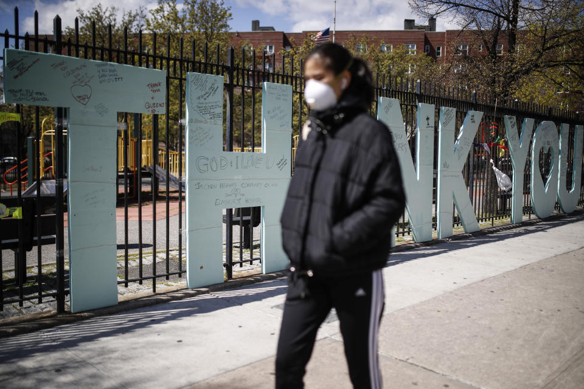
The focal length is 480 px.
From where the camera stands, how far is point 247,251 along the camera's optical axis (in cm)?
789

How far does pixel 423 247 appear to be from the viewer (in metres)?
8.33

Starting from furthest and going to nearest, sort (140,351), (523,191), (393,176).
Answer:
(523,191) > (140,351) > (393,176)

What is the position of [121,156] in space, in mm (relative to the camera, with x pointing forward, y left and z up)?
(15984, 5616, 1256)

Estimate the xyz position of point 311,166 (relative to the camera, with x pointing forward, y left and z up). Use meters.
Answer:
(2.15, -0.09, 0.12)

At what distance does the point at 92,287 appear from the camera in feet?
15.5

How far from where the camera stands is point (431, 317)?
15.3 ft

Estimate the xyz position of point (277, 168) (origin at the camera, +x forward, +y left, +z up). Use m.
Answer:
(6.28, 0.19, 0.34)

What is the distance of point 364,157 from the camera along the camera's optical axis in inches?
80.4

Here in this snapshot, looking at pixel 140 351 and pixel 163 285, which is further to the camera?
pixel 163 285

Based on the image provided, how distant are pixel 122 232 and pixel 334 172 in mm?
8633

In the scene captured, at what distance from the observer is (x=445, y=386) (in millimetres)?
3273

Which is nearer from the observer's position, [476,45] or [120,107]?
[120,107]

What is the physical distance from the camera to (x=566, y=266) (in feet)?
22.7

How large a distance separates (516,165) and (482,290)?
6.01m

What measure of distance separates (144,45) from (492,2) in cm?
1822

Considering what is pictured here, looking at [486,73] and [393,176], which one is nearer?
[393,176]

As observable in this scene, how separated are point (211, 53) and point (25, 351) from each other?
20.5m

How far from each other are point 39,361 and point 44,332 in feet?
2.23

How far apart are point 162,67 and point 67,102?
114 cm

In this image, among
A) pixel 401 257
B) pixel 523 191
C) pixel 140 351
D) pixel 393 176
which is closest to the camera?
pixel 393 176

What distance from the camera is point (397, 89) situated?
26.8ft

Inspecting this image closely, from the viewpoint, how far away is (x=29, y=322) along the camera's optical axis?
4367 mm
